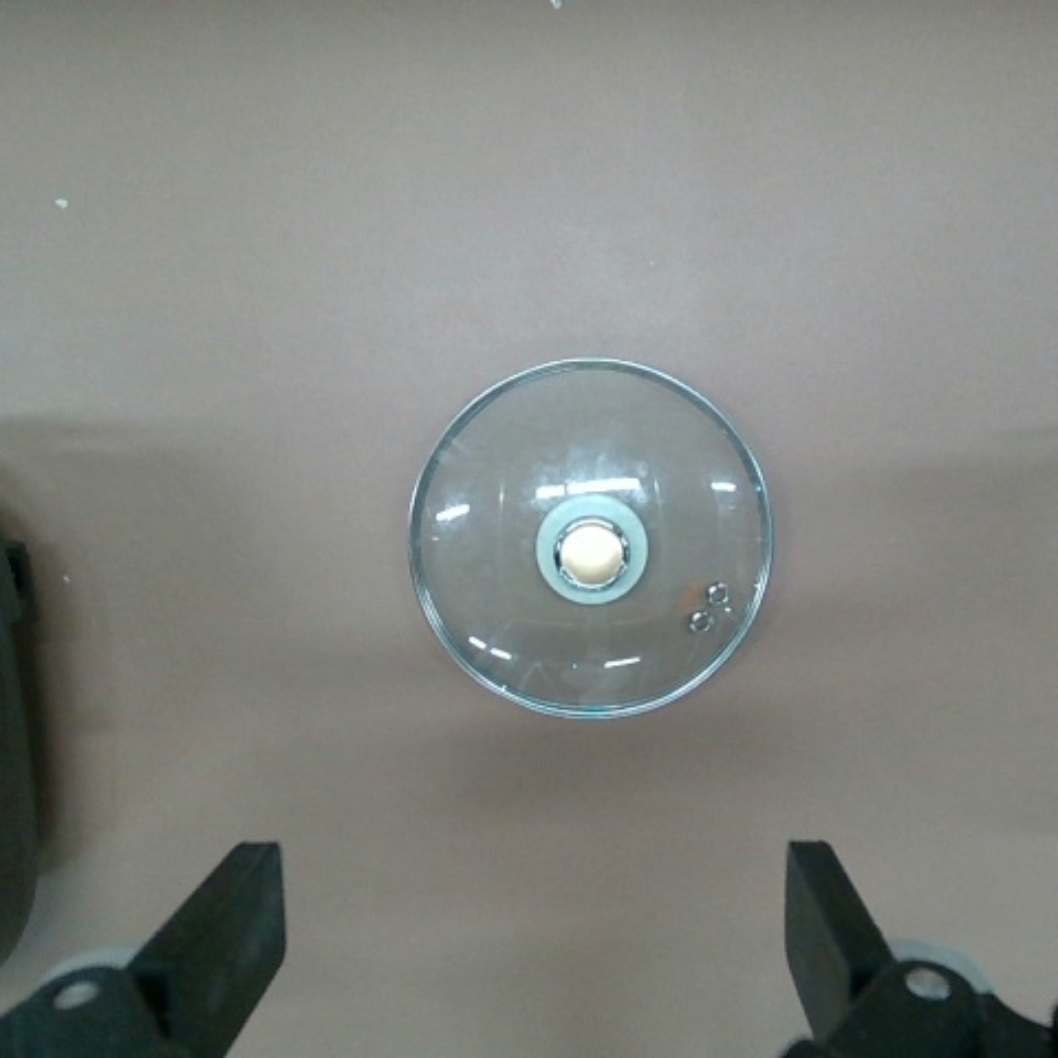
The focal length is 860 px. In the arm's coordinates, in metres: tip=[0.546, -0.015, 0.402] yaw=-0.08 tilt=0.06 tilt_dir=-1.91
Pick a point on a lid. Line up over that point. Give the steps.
Lid: pixel (591, 530)
Spot straight below the gripper: (582, 560)
Offset right in the picture ≈ 0.007 m
Offset up in the picture ≈ 0.018 m
Picture right, in the arm's axes = (cos(yaw), sin(yaw)) = (cos(-0.08), sin(-0.08)) = (0.997, -0.080)
Picture up, in the arm's axes = (-sin(yaw), cos(yaw)) = (0.080, 0.997)
Move = offset right * picture right + offset up * picture up = 0.007 * (0.997, -0.080) + 0.018 * (0.080, 0.997) = (0.008, 0.017) m
New position = tip + move = (0.546, -0.015) + (0.008, 0.017) = (0.554, 0.002) m
Length of the move = sqrt(0.008^2 + 0.017^2) = 0.019 m
Lined up already (within 0.02 m)? 0.019 < 0.02, so yes
